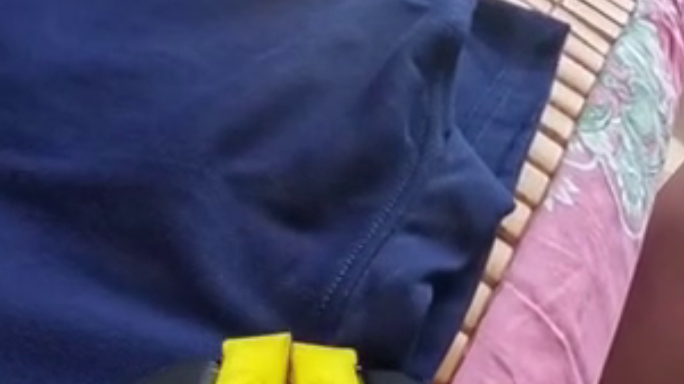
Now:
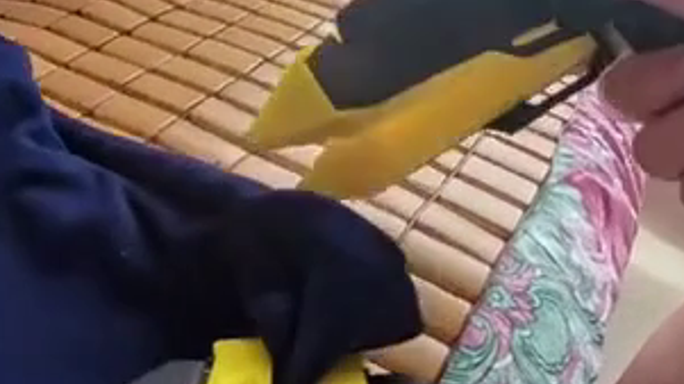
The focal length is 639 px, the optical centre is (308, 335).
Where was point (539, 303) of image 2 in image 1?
[634, 94]
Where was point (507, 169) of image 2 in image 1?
out of view
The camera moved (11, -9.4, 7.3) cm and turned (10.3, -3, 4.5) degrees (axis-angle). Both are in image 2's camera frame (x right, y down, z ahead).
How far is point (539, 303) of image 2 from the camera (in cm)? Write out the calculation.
Match in image 1: (634, 94)
Lens distortion: too large to triangulate
Depth ≈ 32.3 cm
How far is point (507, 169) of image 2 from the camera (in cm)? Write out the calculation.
Match in image 1: out of view, so can't triangulate
Depth ≈ 37.6 cm
